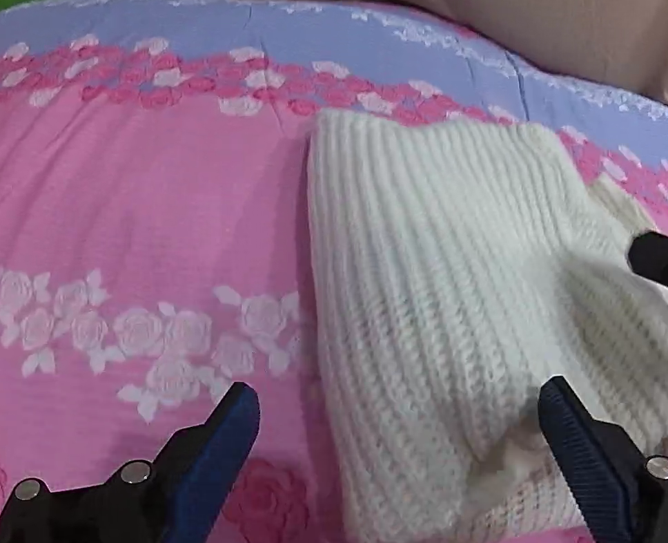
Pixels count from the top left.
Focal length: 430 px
In the real scene, pixel <588, 96> and pixel <67, 240> are separated by 0.653 m, point to point.
Between pixel <361, 189> and pixel <283, 100>, the lens is nearest to pixel <361, 189>.
In the comparison between pixel <67, 240> and pixel <602, 369>, the closer to the camera is pixel <602, 369>.
Between pixel <588, 96> and pixel <654, 190>, the more distant from the lens is pixel <588, 96>.
Going straight from pixel <654, 190> to pixel <283, 100> covers 0.437 m.
